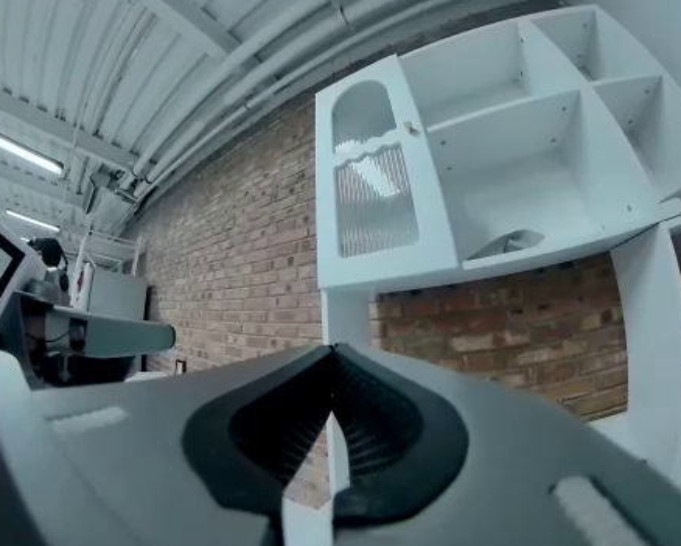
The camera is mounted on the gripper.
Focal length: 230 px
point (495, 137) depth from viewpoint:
45 centimeters
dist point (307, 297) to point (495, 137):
82 centimeters
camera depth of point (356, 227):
51 centimeters
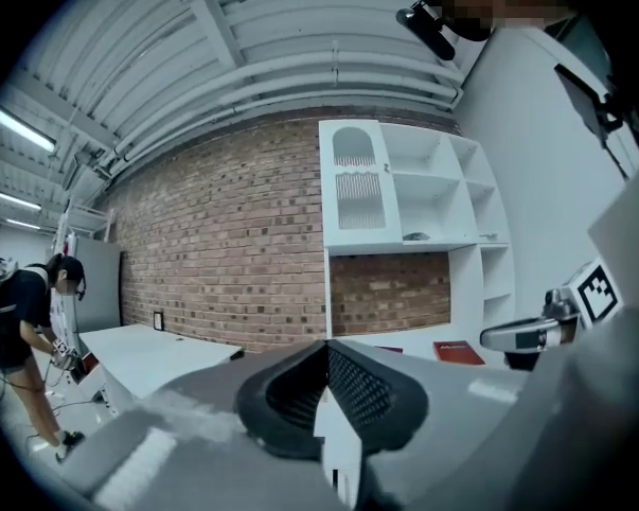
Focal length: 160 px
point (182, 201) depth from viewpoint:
101 centimeters
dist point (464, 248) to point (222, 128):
202 centimeters
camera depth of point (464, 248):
63 centimeters
